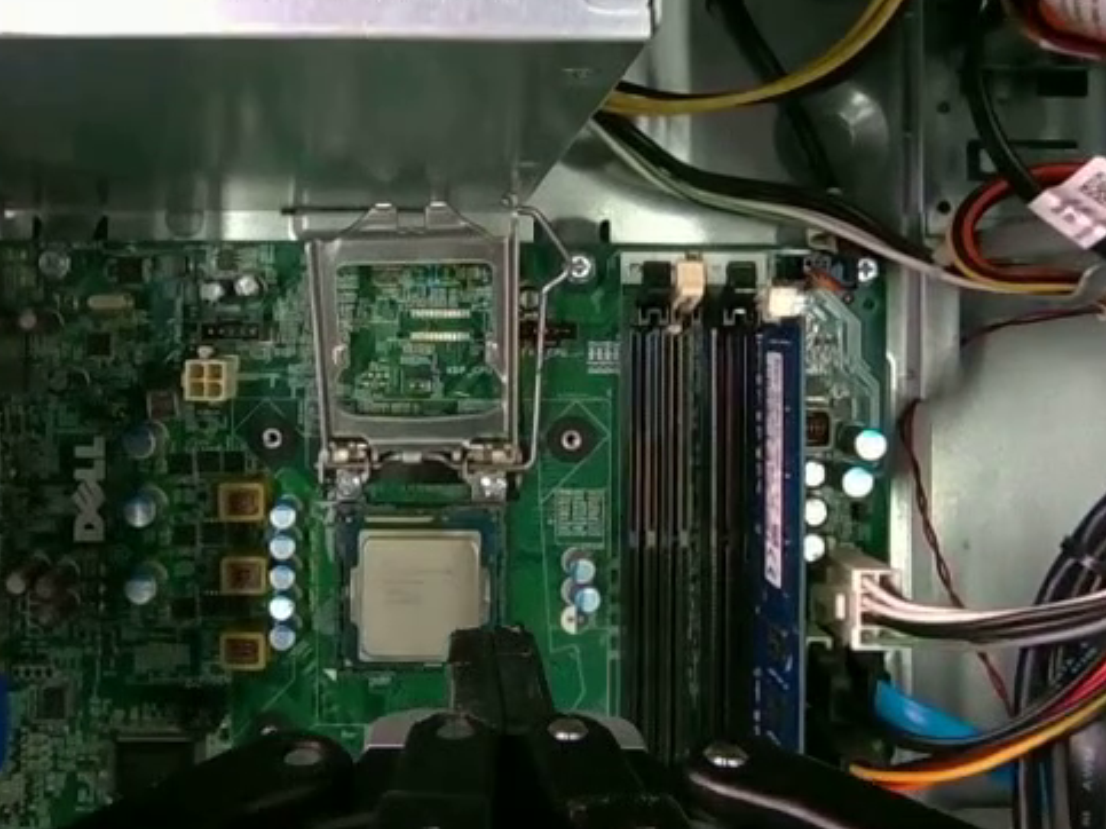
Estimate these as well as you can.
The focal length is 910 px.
Point to the green motherboard, then give the depth in centimetres.
x=101, y=413, 22.8 centimeters
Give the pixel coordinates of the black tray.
black tray not found
Grasp planning: width of the cpu? (in centimetres) Number only.
3.3
